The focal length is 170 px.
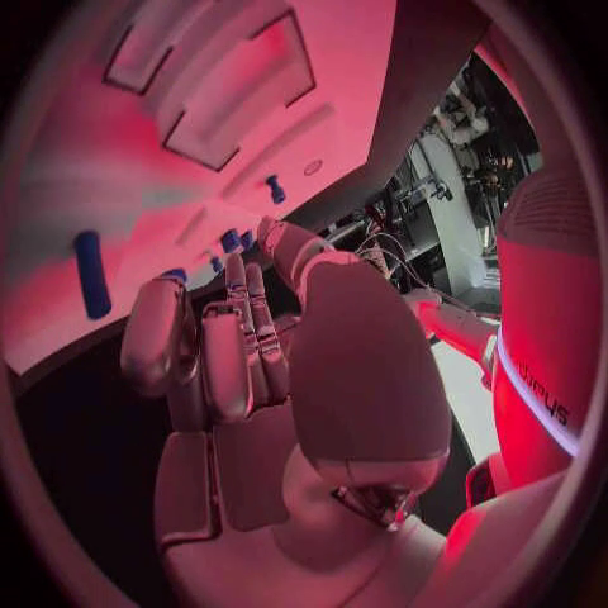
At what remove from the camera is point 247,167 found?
0.118 meters

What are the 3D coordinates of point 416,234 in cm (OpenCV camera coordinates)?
(99.9, -46.9, 121.4)

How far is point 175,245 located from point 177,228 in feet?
0.087

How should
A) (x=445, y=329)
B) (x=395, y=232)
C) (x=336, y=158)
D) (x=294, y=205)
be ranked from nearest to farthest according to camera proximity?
(x=336, y=158) → (x=294, y=205) → (x=445, y=329) → (x=395, y=232)

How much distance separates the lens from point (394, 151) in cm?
22.8

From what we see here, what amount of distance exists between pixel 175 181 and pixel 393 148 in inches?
12.22

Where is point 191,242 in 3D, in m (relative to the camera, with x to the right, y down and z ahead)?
(-0.120, -0.054, 0.163)

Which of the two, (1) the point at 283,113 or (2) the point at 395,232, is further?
(2) the point at 395,232

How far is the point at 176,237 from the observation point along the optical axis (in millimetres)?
137

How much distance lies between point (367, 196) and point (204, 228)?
1.631 feet

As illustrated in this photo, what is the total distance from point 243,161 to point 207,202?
43mm

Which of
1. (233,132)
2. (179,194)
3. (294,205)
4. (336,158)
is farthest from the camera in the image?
(294,205)

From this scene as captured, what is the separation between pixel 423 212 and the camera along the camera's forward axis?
3.891ft

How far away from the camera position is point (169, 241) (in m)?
0.132

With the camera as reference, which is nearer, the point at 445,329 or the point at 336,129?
the point at 336,129

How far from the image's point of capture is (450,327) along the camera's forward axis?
0.360 m

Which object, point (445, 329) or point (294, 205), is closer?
point (294, 205)

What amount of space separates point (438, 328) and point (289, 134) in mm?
526

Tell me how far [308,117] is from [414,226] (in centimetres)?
154.0

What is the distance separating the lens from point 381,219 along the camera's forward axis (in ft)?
1.933

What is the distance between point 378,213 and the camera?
0.598m

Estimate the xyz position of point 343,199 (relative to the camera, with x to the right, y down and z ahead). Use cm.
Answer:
(11.0, -20.5, 38.2)

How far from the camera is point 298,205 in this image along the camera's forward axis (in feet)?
0.875
